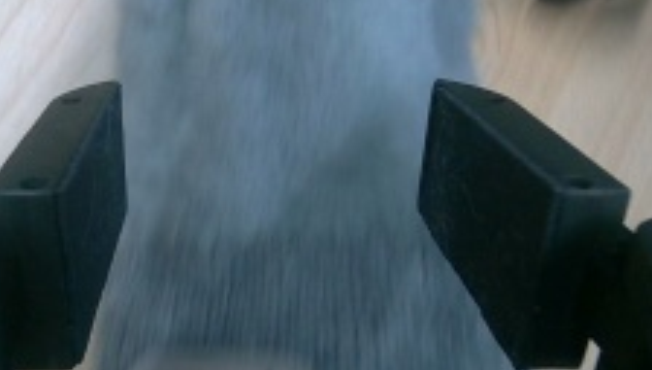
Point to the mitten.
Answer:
(301,12)

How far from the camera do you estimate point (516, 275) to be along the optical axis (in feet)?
0.299

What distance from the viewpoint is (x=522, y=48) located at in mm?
230

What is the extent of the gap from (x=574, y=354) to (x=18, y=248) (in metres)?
0.074

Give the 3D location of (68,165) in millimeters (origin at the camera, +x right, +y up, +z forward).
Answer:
(-34, 3, 81)

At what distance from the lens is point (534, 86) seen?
22.7 cm

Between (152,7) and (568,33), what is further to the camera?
(568,33)

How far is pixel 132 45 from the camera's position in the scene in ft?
0.614

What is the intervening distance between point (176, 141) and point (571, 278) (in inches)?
4.54

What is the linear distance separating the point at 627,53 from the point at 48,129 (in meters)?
0.217

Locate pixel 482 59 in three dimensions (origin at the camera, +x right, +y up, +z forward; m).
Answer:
(0.052, 0.043, 0.224)

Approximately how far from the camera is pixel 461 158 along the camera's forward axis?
0.344 ft

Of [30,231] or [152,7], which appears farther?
[152,7]

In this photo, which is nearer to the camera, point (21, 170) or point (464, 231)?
point (21, 170)

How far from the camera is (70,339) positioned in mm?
81

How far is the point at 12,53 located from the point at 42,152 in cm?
11.3

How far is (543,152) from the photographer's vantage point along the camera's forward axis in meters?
0.090

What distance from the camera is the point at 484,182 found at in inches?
3.87
